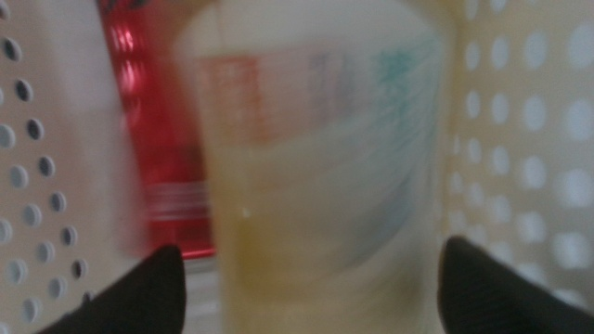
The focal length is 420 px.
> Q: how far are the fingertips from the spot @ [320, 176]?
Approx. 84 millimetres.
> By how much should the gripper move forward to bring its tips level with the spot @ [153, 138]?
Approx. 86 millimetres.
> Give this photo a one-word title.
Blur
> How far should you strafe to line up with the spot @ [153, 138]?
Left 70 millimetres.
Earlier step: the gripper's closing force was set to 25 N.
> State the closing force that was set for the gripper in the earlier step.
25 N
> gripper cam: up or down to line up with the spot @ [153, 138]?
Up.
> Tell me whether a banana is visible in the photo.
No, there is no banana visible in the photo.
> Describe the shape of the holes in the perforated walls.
The holes are round to oval.
